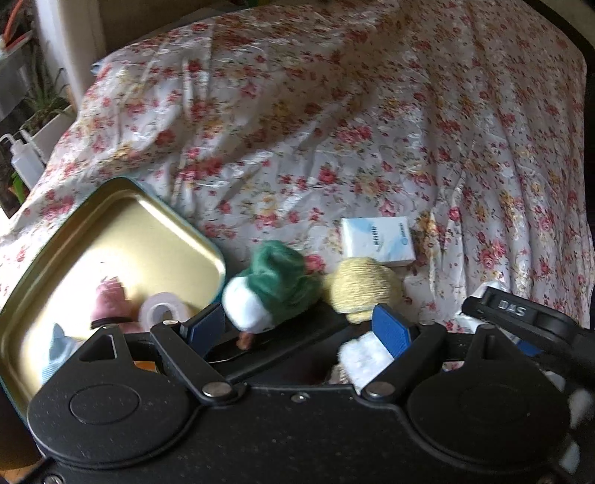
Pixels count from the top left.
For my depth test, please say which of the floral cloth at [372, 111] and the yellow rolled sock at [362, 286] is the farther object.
the floral cloth
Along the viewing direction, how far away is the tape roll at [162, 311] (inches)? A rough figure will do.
approx. 8 inches
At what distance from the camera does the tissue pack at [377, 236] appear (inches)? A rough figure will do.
approx. 10 inches
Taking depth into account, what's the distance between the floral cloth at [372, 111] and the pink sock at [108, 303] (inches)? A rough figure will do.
approx. 17 inches
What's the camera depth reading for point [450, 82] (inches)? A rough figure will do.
approx. 17 inches
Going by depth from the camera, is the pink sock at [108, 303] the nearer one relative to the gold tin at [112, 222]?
yep
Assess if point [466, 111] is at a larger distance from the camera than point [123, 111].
yep
